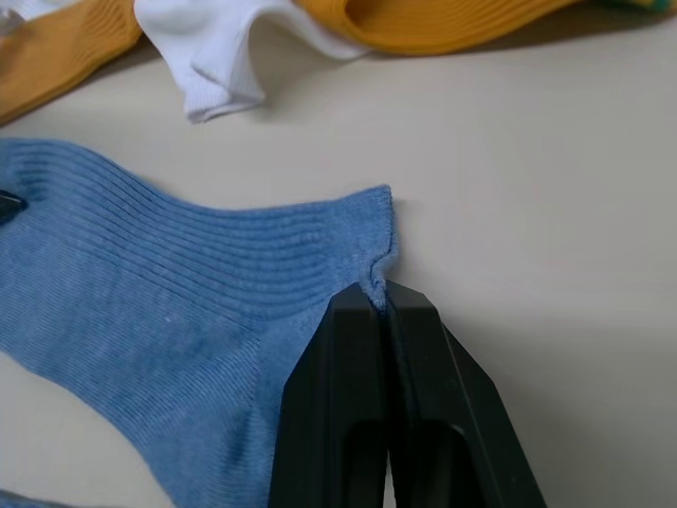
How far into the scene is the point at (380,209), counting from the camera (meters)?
About 0.119 m.
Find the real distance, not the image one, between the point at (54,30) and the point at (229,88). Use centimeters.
Roughly 15.9 cm in a straight line.
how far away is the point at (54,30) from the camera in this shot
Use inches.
Around 9.5 in.
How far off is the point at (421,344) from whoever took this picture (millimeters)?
I'd say 68 mm.
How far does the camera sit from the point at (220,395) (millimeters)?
I'd estimate 108 mm.
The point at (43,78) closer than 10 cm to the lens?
No.
